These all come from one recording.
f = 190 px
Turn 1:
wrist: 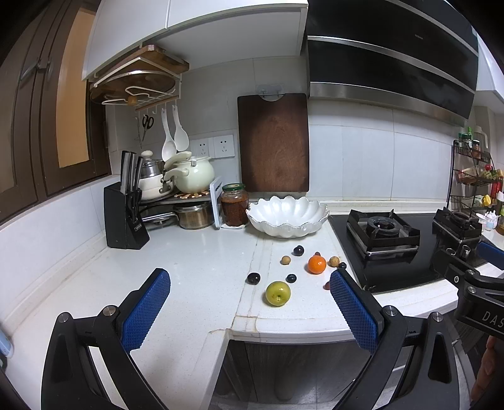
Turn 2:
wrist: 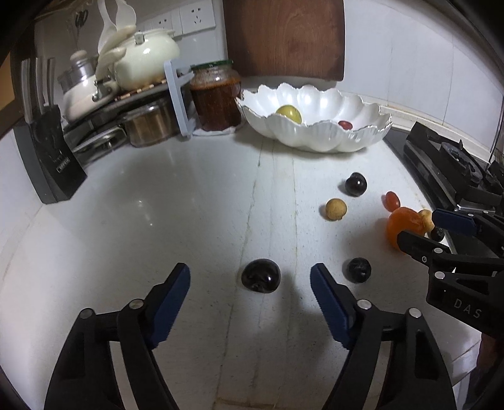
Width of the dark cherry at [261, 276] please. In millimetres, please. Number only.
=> 29
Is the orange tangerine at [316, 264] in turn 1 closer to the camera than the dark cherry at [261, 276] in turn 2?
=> no
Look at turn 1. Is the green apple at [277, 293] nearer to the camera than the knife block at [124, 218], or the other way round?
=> green apple
